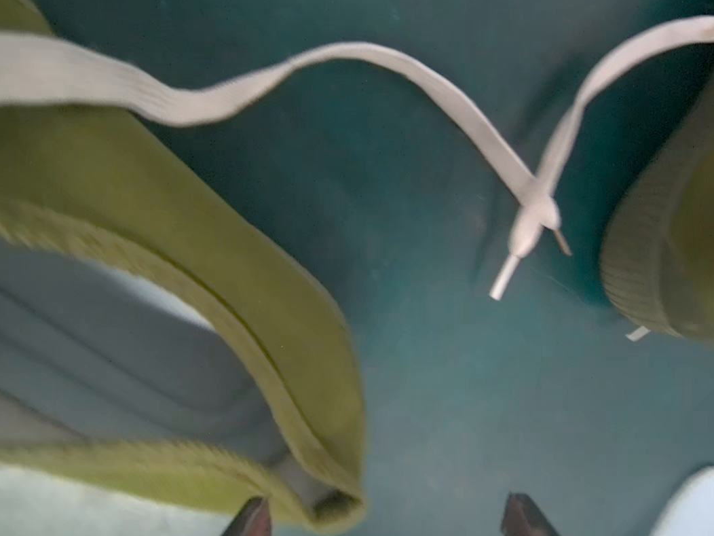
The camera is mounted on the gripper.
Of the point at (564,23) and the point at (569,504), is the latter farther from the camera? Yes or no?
Yes

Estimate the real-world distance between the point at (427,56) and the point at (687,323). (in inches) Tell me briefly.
Roughly 6.3 inches in a straight line.

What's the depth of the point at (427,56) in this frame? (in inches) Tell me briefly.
7.2 inches, roughly.

